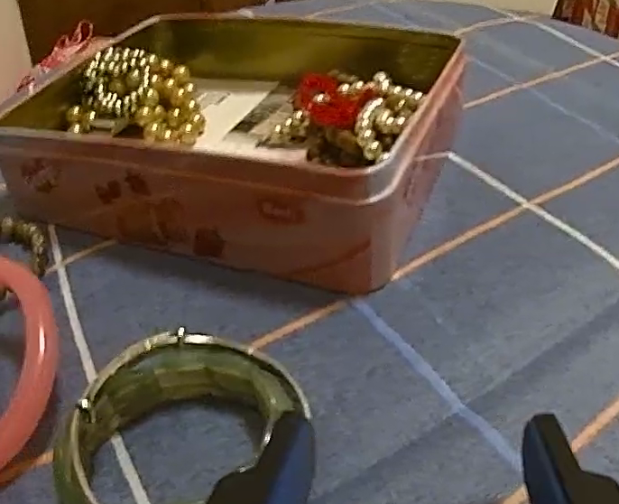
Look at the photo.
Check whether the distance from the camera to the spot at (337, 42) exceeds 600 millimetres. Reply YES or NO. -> NO.
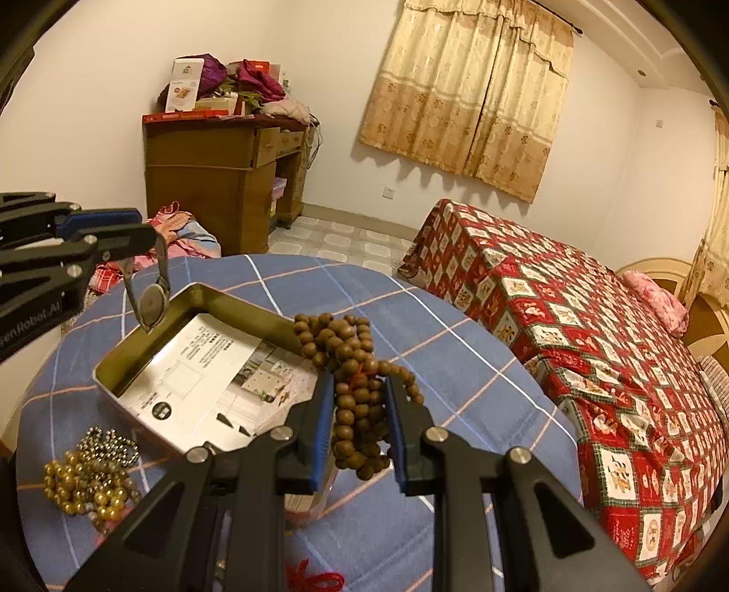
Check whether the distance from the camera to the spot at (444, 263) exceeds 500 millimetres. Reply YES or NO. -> YES.
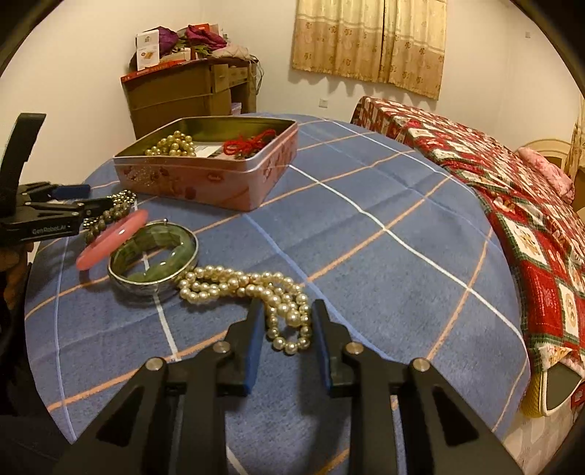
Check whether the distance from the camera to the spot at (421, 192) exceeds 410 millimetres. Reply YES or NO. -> NO.
